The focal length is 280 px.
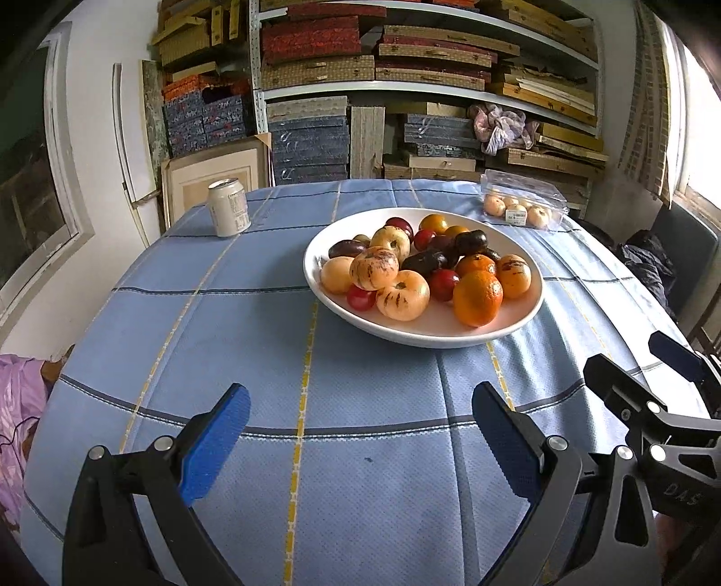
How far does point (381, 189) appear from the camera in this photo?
0.554 m

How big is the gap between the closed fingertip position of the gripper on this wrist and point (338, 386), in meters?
0.080

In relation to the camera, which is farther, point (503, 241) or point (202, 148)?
point (202, 148)

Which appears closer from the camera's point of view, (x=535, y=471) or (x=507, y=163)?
(x=535, y=471)

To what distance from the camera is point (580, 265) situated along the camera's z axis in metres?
0.338

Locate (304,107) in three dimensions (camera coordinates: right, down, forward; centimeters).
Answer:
(-27.4, -95.4, 105.2)

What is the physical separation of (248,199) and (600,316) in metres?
0.683

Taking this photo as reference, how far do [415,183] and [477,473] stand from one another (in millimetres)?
583

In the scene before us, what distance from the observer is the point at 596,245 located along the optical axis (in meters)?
0.386

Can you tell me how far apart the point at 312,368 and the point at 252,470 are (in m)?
0.095

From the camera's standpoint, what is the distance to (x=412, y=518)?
12.8 cm

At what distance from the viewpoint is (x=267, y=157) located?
3.687 feet

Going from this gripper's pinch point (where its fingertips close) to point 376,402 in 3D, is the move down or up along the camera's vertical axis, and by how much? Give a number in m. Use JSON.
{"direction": "down", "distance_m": 0.035}

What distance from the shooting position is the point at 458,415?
18.1 cm

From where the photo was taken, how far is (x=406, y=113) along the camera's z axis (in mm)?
1100

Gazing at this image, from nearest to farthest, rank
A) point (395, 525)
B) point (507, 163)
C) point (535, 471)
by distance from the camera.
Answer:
point (535, 471), point (395, 525), point (507, 163)

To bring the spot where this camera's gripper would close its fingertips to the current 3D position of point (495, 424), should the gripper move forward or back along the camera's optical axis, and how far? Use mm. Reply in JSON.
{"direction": "back", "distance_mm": 43}

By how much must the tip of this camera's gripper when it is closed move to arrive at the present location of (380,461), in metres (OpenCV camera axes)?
(0.012, 0.065, 0.028)

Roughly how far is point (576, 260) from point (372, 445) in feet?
1.384

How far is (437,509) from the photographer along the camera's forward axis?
0.429 ft

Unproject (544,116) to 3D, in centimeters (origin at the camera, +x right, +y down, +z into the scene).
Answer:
(98.1, -102.5, 98.6)

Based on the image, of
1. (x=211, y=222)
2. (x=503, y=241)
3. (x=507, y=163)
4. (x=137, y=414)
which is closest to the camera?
(x=137, y=414)

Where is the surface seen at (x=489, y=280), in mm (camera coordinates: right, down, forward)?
(105, -22, 212)

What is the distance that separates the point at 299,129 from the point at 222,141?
0.440m

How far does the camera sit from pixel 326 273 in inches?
10.09

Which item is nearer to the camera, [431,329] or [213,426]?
[213,426]

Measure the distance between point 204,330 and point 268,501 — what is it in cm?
18.3
